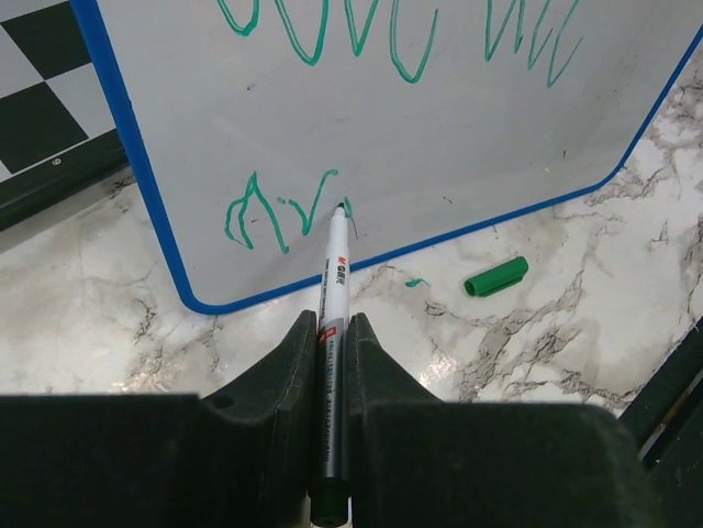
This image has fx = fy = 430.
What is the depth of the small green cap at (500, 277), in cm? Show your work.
True size ≈ 4.2 cm
Edges: (467, 292), (528, 265)
Apparent size = sqrt((528 - 467)^2 + (292 - 265)^2) = 67 px
Depth = focal length * true size / apparent size = 430 * 4.2 / 67 = 27.0 cm
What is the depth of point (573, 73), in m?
0.212
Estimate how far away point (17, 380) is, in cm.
18.5
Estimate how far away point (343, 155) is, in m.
0.181
